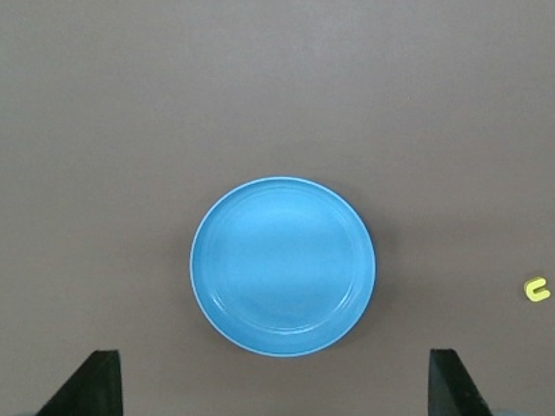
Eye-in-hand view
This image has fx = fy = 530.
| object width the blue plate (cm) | 20 |
